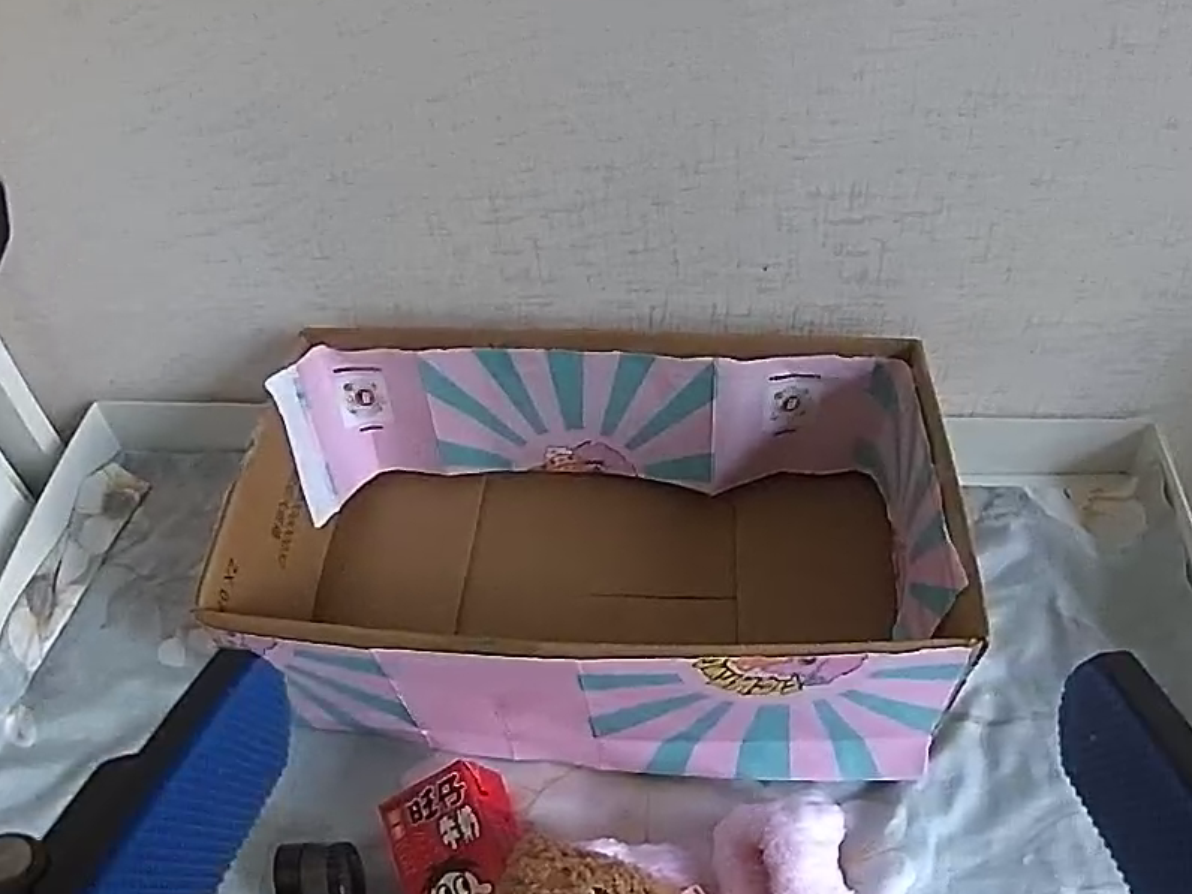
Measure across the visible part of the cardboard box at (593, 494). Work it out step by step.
True span ≈ 18.6 cm
Opposite edges: (589, 764), (596, 339)
Span in pixels = √((596 - 589)² + (764 - 339)²) = 425 px
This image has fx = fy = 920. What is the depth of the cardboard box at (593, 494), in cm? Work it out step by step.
Depth = focal length × true span / span in pixels = 920 × 18.6 / 425 = 40.3 cm
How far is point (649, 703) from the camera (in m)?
0.319
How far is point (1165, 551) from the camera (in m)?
0.437
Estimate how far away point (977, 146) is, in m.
0.355
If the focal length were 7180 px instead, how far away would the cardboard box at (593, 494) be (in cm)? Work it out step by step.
Depth = focal length × true span / span in pixels = 7180 × 18.6 / 425 = 314.2 cm
